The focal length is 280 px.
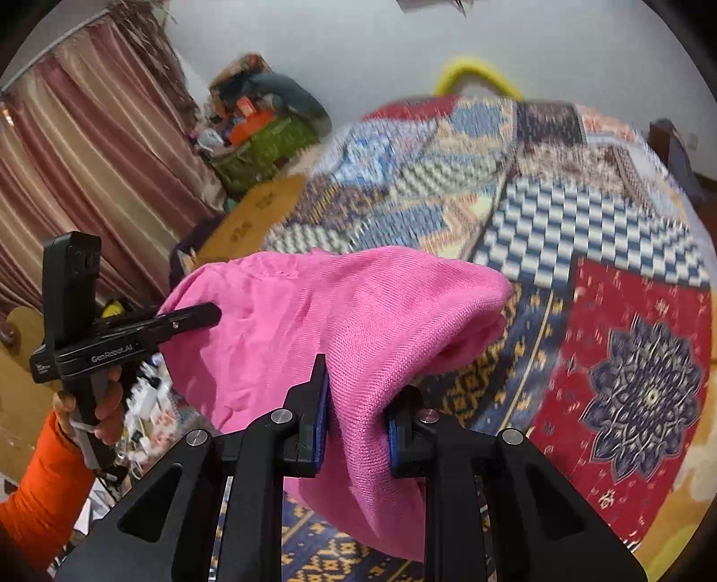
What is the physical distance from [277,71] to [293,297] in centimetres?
172.7

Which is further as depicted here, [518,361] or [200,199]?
[200,199]

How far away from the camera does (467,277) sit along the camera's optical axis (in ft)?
0.40

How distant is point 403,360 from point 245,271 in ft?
0.62

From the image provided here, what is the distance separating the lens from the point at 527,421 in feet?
0.44

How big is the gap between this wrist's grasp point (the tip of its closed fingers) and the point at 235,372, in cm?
9.5

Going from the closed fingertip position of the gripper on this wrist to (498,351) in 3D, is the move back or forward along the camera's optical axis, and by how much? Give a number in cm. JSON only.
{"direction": "forward", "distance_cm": 3.6}

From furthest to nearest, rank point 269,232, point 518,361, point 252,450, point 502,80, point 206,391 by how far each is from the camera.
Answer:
point 502,80 → point 269,232 → point 206,391 → point 518,361 → point 252,450

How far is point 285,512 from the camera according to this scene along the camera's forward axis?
144 mm

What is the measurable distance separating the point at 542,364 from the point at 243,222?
80.4cm

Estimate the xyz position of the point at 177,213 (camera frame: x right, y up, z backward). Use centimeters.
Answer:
(-105.4, 50.8, -140.1)

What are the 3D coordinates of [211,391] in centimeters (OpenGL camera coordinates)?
(-10.8, -7.4, -18.7)

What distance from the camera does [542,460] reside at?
50 mm

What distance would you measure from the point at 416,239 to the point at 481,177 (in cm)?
16.3

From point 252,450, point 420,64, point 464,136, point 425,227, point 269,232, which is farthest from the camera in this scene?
point 420,64

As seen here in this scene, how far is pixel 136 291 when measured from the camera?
1250 mm

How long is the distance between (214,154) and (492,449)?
5.997 feet

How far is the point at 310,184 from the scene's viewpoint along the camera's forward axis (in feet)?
1.97

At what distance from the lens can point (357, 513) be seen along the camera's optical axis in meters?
0.09

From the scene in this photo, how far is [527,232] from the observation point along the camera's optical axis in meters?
0.21

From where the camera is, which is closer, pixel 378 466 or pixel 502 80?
pixel 378 466

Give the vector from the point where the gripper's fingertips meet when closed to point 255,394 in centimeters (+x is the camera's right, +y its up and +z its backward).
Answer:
(-6.1, -2.6, -3.1)

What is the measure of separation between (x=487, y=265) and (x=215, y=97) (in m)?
1.84

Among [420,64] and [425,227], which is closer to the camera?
[425,227]

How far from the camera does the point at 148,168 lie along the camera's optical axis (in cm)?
120.6

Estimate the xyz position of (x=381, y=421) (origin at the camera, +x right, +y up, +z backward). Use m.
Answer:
(0.010, -0.038, -0.079)

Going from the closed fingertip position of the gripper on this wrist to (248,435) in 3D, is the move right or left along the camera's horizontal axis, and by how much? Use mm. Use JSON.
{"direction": "left", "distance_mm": 29}
